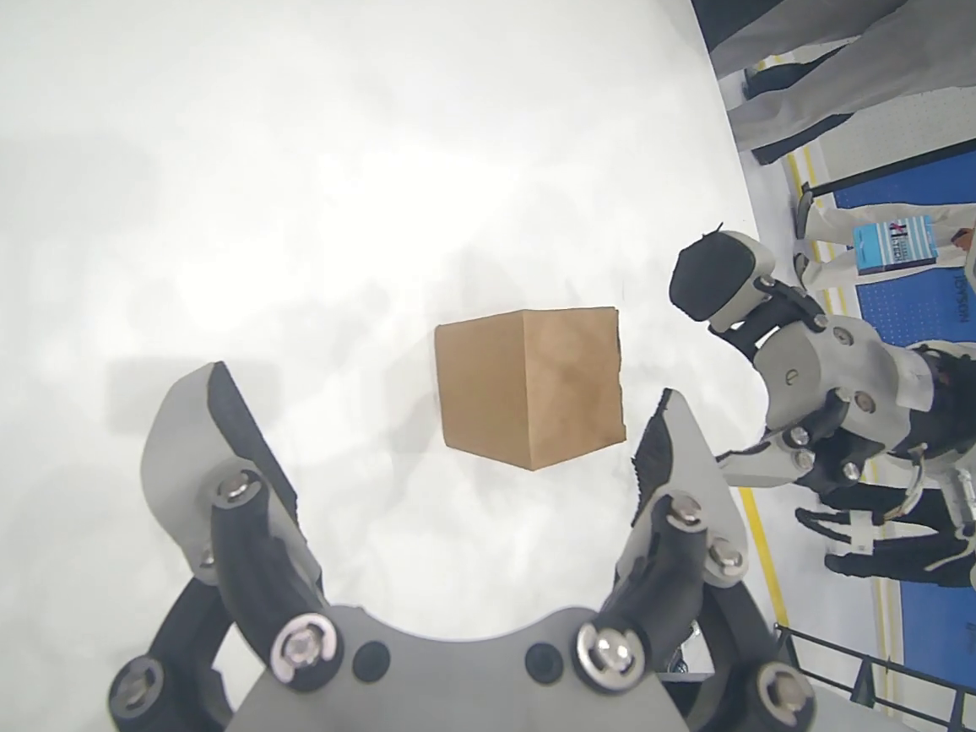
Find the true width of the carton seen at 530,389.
about 10.9 cm
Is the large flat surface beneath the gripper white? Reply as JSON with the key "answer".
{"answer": "yes"}
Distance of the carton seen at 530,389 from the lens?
about 20.0 cm
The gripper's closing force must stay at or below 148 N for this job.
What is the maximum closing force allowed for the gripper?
148 N
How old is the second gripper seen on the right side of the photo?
I can't tell its age from the photo.
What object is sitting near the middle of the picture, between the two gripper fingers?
A brown cardboard box
